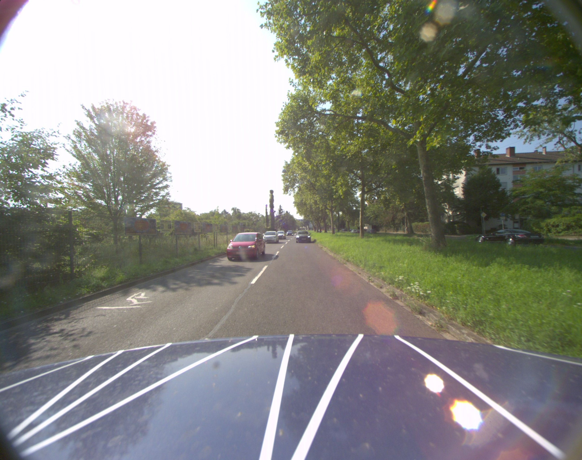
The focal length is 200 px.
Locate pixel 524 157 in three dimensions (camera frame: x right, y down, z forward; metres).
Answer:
(43.90, -14.05, 38.63)

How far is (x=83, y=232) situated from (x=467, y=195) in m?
46.7

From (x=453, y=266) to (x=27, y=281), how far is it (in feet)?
38.9

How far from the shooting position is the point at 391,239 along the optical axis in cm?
1557

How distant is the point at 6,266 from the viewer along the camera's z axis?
16.2ft

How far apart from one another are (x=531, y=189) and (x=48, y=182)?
40565 mm

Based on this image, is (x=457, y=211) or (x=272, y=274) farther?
(x=457, y=211)

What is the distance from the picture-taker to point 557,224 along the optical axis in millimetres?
20511

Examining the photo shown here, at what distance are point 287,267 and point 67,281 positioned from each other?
6.90 m

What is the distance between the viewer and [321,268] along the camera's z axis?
8.60 meters

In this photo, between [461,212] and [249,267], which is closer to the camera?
[249,267]

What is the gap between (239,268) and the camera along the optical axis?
900 cm

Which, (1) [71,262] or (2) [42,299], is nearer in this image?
(2) [42,299]

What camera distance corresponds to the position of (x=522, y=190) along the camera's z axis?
2441 cm

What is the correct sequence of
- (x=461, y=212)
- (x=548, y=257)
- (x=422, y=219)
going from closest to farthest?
(x=548, y=257) → (x=461, y=212) → (x=422, y=219)

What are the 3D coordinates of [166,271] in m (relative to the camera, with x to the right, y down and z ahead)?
(-4.89, 1.54, 7.98)

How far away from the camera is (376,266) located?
6.93 metres

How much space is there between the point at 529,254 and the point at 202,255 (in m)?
14.8

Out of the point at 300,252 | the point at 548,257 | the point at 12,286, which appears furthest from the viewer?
the point at 300,252

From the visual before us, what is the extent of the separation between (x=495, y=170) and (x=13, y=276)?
182 feet

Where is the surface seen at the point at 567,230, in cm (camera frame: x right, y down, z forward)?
(2675, -20, 1989)

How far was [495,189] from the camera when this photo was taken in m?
35.1

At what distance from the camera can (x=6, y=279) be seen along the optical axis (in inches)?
191
